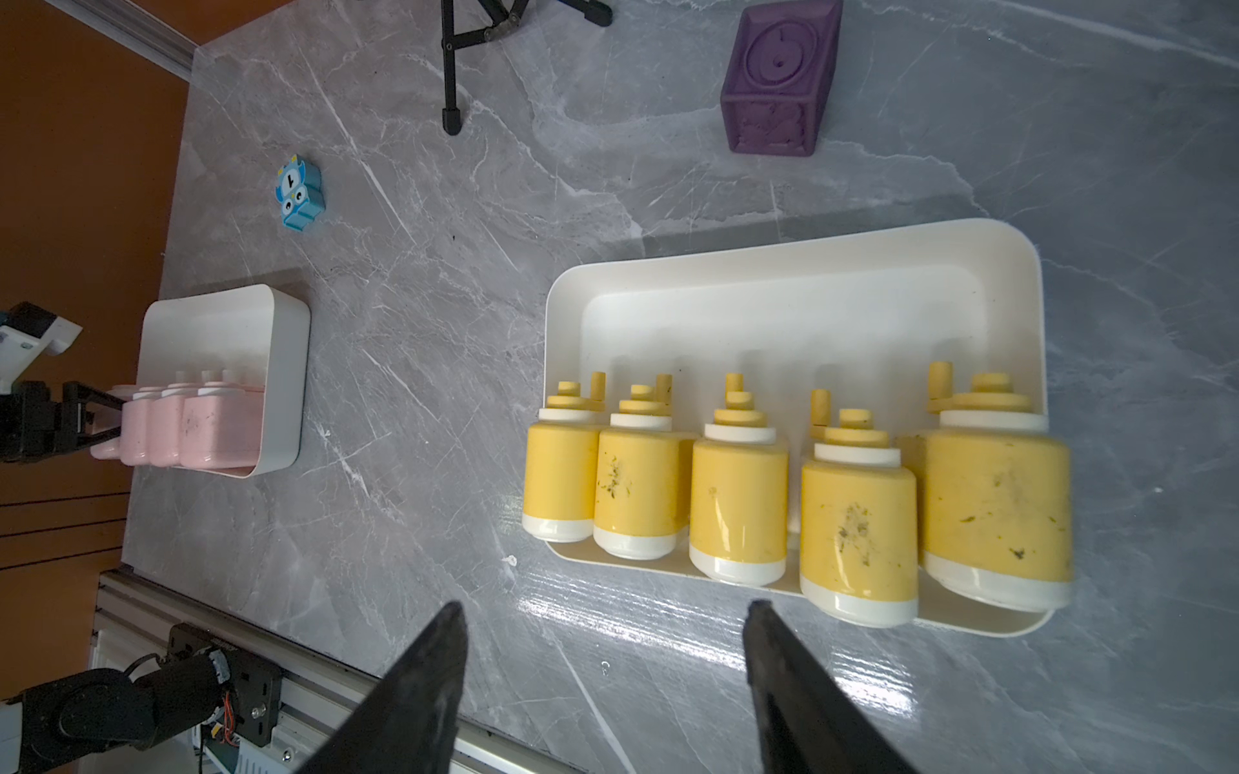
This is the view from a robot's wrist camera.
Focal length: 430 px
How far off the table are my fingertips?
approx. 0.211 meters
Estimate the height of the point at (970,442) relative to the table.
approx. 0.085 meters
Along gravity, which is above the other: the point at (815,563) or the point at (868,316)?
the point at (815,563)
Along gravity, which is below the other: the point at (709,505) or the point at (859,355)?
the point at (859,355)
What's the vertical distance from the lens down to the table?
approx. 0.304 meters
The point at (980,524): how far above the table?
approx. 0.088 meters
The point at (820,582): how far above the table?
approx. 0.085 meters
